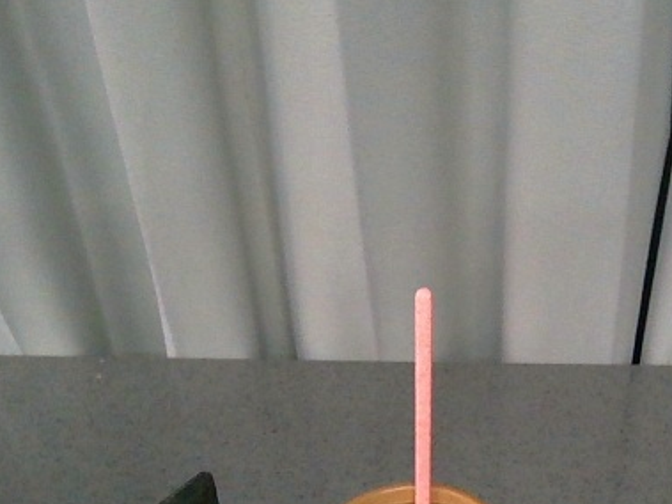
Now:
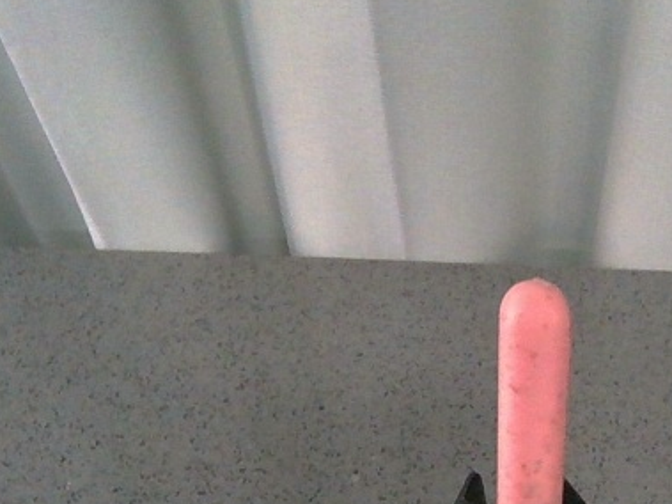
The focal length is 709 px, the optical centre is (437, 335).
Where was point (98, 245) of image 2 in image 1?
[171, 355]
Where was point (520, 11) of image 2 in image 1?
[443, 208]
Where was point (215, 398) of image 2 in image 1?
[258, 437]
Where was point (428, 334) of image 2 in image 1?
[392, 400]
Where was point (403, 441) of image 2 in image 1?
[377, 455]
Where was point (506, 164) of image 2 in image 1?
[440, 296]
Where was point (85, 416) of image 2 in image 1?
[175, 448]
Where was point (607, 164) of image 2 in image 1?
[502, 295]
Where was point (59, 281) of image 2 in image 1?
[147, 376]
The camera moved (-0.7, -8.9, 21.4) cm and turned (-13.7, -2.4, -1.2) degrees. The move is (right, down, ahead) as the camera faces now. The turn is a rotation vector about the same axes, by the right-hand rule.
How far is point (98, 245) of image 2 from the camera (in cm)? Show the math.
In image 1: (171, 355)
Lens distortion: small
With the camera's turn undone = (171, 355) rotated by (13.7, 2.4, 1.2) degrees = (200, 179)
Disparity in x = 200 - 98 = 102 px
Pixels from centre = 200 - 437 = -237 px
Depth = (focal length · move right - pixels from centre · move ahead) / disparity = (709 · (-0.7) - (-237) · 21.4) / 102 = (-496.3 - (-5071.8)) / 102 = 4575.5 / 102 = 44.9 cm
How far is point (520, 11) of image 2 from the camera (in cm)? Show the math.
In image 1: (443, 208)
Lens distortion: small
With the camera's turn undone = (443, 208) rotated by (13.7, 2.4, 1.2) degrees = (479, 22)
Disparity in x = 479 - 520 = -41 px
Pixels from centre = 479 - 437 = 42 px
Depth = (focal length · move right - pixels from centre · move ahead) / disparity = (709 · (-0.7) - 42 · 21.4) / (-41) = (-496.3 - 898.8) / (-41) = -1395.1 / (-41) = 34.0 cm
